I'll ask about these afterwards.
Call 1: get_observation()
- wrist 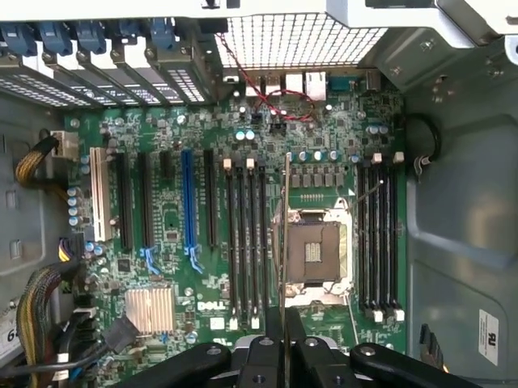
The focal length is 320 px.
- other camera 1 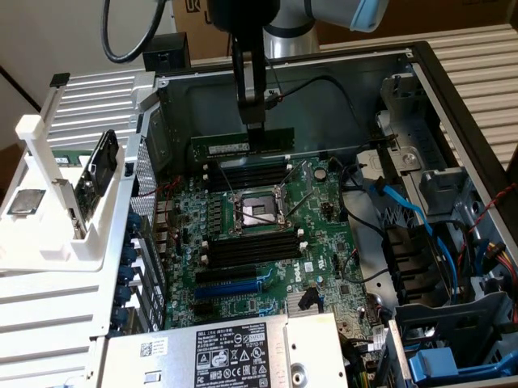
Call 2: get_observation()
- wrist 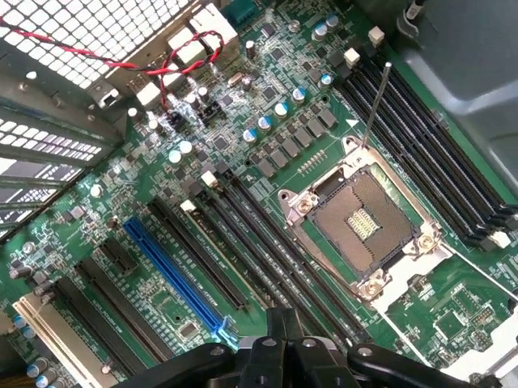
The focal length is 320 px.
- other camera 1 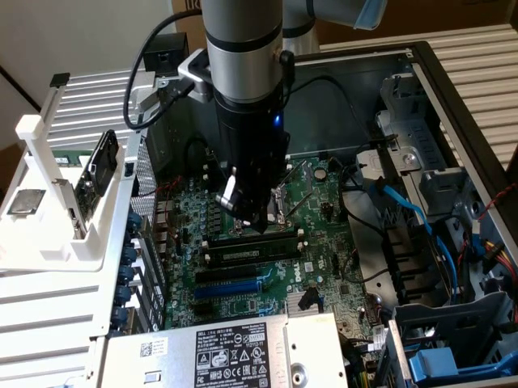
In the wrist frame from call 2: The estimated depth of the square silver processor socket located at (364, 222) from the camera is 21.4 centimetres.
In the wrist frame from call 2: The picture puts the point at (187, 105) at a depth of 21.2 centimetres.
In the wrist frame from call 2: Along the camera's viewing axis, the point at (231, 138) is 21.3 centimetres out.
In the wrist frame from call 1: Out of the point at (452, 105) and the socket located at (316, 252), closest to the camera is the point at (452, 105).
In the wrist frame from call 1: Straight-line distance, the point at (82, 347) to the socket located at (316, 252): 24.1 centimetres.
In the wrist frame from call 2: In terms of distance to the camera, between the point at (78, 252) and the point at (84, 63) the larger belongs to the point at (78, 252).
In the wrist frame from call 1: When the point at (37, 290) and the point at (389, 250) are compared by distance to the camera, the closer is the point at (37, 290).
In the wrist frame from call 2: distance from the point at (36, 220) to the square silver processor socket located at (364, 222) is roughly 22.0 centimetres
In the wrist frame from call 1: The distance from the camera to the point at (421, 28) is 18.2 centimetres.
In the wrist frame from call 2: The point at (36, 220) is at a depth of 21.2 centimetres.
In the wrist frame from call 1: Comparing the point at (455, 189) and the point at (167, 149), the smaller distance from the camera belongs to the point at (455, 189).
